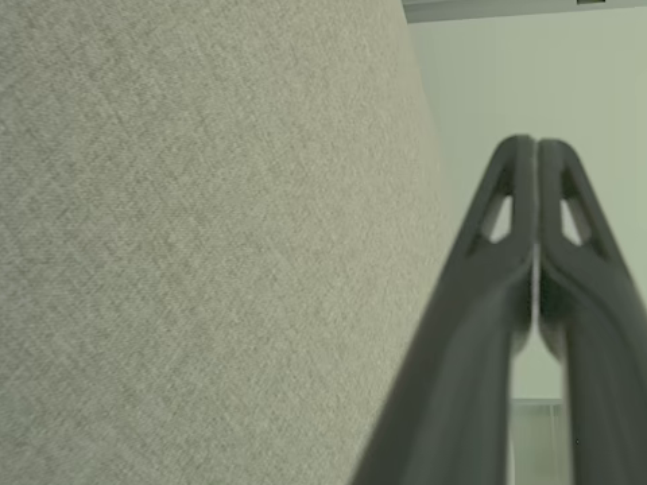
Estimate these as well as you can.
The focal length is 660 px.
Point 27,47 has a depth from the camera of 17cm.
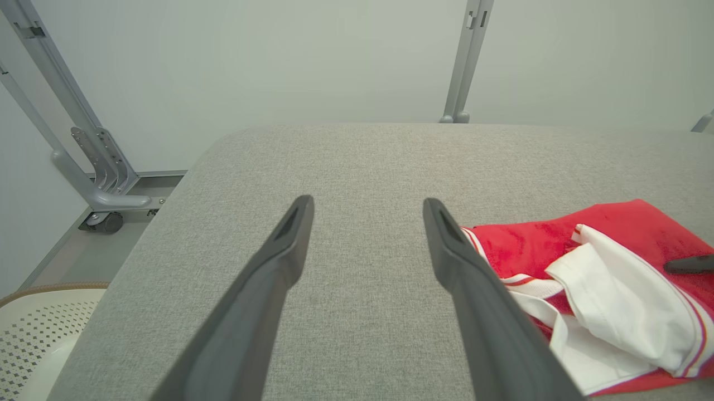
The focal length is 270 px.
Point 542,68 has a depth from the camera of 71cm.
